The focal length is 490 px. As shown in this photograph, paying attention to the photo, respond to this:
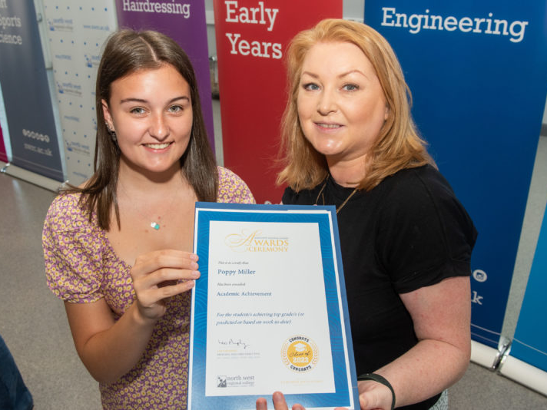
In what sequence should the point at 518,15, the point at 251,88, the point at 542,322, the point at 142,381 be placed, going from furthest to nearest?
the point at 251,88 → the point at 542,322 → the point at 518,15 → the point at 142,381

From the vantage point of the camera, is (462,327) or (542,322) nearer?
(462,327)

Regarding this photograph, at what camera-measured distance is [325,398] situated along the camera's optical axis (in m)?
1.03

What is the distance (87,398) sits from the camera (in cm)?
263

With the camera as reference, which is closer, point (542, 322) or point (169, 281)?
point (169, 281)

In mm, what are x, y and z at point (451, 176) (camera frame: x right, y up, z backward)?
(925, 146, -2548)

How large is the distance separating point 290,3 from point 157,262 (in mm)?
2102

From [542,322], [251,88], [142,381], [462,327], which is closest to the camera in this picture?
[462,327]

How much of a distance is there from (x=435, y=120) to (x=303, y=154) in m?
1.25

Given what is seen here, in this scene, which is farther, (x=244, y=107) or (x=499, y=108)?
(x=244, y=107)

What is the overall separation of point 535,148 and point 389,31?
2.98 feet

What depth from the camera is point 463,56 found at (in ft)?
7.53

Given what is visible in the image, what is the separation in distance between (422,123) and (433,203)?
5.08 feet

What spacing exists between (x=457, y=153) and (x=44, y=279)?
10.2ft

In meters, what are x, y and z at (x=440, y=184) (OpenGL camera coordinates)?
(0.40, 0.05, -1.17)

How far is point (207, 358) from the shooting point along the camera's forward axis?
1036 mm

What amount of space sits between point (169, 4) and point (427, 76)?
5.97ft

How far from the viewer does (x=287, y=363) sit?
1052mm

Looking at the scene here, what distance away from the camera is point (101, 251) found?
129 centimetres

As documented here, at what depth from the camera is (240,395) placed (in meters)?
1.02

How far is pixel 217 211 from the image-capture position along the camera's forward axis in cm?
114

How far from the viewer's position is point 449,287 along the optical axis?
1.12 meters

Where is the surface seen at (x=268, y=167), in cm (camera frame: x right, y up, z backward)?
(-3, 25, -321)
